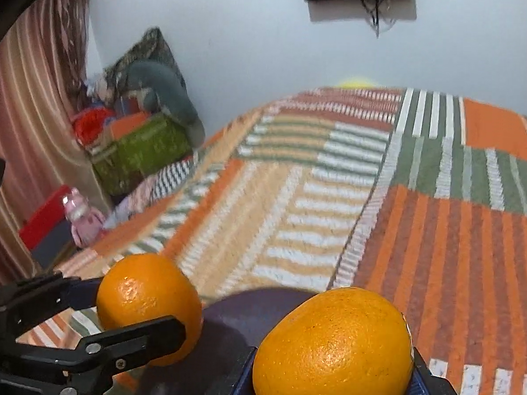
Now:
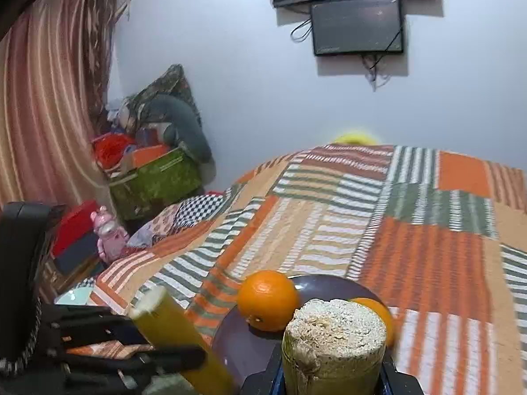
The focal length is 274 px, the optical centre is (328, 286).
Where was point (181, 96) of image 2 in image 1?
[161, 60]
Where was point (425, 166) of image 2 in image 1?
[447, 116]
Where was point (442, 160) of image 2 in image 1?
[468, 109]
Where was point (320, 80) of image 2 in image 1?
[313, 27]
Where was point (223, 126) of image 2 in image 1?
[208, 85]
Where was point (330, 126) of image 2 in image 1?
[328, 76]
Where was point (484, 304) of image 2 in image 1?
out of view
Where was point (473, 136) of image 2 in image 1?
[493, 90]
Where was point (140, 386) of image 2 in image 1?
on the gripper
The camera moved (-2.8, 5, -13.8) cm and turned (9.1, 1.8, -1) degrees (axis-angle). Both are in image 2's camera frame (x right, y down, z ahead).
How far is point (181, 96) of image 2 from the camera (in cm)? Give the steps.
In image 1: (161, 60)
Lens distortion: too large to triangulate
Estimated depth ~ 112.2 cm
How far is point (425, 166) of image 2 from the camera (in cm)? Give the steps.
In image 1: (447, 116)
Lens distortion: too large to triangulate
Estimated depth ~ 52.2 cm
